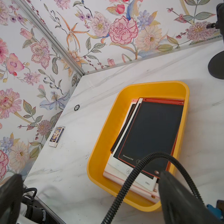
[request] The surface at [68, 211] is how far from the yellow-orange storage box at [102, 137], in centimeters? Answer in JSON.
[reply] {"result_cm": 26.1}
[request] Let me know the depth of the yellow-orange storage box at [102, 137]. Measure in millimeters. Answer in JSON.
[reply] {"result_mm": 537}
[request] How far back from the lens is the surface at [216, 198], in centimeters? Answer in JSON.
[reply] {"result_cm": 37.2}
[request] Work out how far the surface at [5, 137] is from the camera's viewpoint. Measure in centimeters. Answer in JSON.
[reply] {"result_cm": 72.5}
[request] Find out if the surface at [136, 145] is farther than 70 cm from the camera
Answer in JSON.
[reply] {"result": false}
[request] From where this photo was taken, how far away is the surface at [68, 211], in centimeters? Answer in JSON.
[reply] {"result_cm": 53.0}
